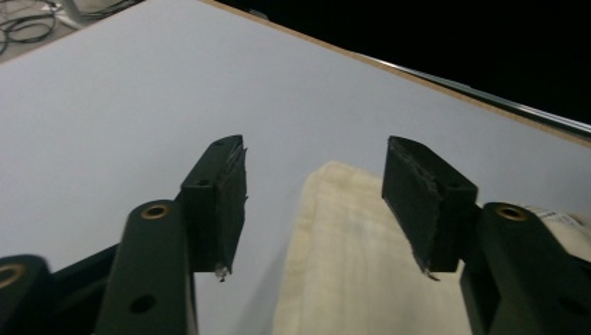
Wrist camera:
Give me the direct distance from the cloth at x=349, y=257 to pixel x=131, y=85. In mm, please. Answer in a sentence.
From the cloth at x=349, y=257 to pixel x=131, y=85 it is 204 millimetres.
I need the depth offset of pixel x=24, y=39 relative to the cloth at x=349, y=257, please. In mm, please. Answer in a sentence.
The distance from the camera to pixel x=24, y=39 exceeds that to the cloth at x=349, y=257 by 998 millimetres.
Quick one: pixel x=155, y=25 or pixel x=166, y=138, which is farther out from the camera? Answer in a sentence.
Checking pixel x=166, y=138 against pixel x=155, y=25, the farther from the camera turns out to be pixel x=155, y=25.
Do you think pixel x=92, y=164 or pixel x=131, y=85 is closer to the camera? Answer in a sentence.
Checking pixel x=92, y=164 against pixel x=131, y=85, the one with less depth is pixel x=92, y=164.
